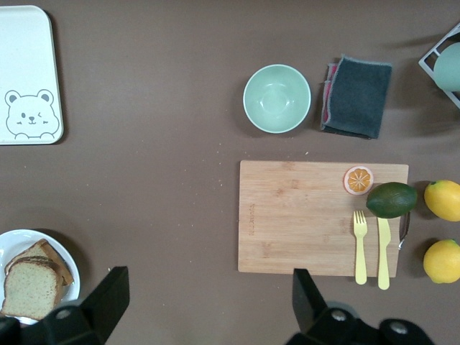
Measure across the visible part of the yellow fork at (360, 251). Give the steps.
Real size ≈ 15.5 cm
Edges: (360, 210), (360, 284)
Size in pixels = 284 - 210 = 74 px
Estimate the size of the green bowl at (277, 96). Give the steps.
Real size ≈ 11.9 cm
Edges: (252, 123), (301, 74)
Size in pixels = sqrt((301 - 252)^2 + (123 - 74)^2) = 69 px
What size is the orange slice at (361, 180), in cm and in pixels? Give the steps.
Real size ≈ 5.7 cm
Edges: (343, 180), (373, 180)
Size in pixels = 373 - 343 = 30 px
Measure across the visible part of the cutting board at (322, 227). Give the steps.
Real size ≈ 23.6 cm
Edges: (322, 274), (324, 162)
Size in pixels = sqrt((324 - 322)^2 + (274 - 162)^2) = 112 px
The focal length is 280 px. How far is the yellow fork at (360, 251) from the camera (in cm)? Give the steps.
Depth = focal length * real size / size in pixels = 280 * 15.5 / 74 = 58.6 cm
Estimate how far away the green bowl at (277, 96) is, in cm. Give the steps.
Depth = focal length * real size / size in pixels = 280 * 11.9 / 69 = 48.3 cm
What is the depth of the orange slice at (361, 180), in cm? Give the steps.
Depth = focal length * real size / size in pixels = 280 * 5.7 / 30 = 53.2 cm
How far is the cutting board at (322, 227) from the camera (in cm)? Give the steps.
Depth = focal length * real size / size in pixels = 280 * 23.6 / 112 = 59.0 cm
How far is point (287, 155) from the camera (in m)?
0.561
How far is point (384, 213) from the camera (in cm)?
50.2
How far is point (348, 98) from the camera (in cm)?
52.0
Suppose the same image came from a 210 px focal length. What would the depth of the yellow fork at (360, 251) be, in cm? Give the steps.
Depth = focal length * real size / size in pixels = 210 * 15.5 / 74 = 44.0 cm
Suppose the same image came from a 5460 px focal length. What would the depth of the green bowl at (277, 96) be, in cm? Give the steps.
Depth = focal length * real size / size in pixels = 5460 * 11.9 / 69 = 941.7 cm
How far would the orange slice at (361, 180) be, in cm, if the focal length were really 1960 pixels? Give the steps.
Depth = focal length * real size / size in pixels = 1960 * 5.7 / 30 = 372.4 cm
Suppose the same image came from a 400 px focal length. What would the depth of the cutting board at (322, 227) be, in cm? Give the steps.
Depth = focal length * real size / size in pixels = 400 * 23.6 / 112 = 84.3 cm
